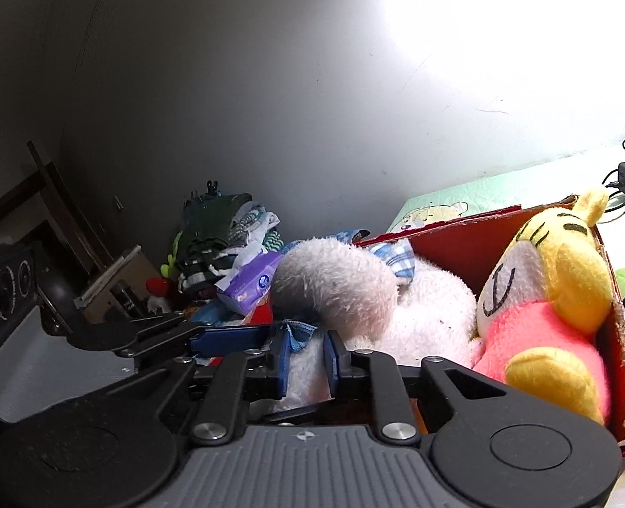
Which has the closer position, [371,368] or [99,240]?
[371,368]

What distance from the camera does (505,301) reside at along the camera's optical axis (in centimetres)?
16.1

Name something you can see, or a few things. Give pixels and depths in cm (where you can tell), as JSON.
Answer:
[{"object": "white plush toy", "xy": [427, 310], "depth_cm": 20.5}, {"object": "red box", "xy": [618, 323]}, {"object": "yellow tiger plush", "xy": [557, 289], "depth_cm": 12.6}]

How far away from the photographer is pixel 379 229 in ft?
2.645

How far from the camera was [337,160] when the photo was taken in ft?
2.463

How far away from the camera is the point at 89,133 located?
1.288 m

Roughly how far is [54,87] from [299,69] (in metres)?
1.649

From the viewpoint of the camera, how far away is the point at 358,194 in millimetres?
779

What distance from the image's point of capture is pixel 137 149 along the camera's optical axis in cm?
114.2

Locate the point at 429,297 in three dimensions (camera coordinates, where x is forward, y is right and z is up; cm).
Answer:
(21.4, 8.1, -3.0)

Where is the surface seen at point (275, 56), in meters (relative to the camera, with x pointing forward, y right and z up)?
(0.651, -0.084, 0.460)

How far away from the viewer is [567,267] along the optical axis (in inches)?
4.65

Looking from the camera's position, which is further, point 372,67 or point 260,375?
point 372,67

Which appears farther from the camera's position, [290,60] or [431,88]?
[290,60]

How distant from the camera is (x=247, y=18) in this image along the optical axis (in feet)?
1.997

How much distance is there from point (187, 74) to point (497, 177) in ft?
2.810

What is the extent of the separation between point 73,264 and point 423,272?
12.810 ft

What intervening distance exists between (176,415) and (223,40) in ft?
2.841
